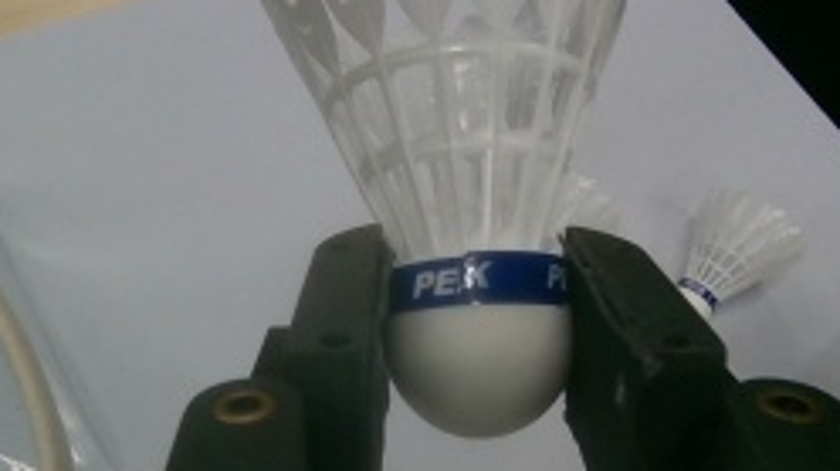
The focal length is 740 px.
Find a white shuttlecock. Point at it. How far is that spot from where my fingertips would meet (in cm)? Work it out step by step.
Where the fingertips would meet: at (470, 286), depth ~ 11.2 cm
White shuttlecock: at (743, 245), depth ~ 40.7 cm
Ahead = object depth - fingertip depth = 40.7 - 11.2 = 29.5 cm
Right of the fingertips ~ 18.0 cm
Down from the fingertips ~ -0.5 cm
Straight-line distance = sqrt(ahead**2 + right**2 + down**2) = sqrt(29.5**2 + 18.0**2 + (-0.5)**2) = 34.6 cm
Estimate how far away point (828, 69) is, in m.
0.768
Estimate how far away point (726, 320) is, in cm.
43.4
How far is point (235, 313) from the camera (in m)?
0.353
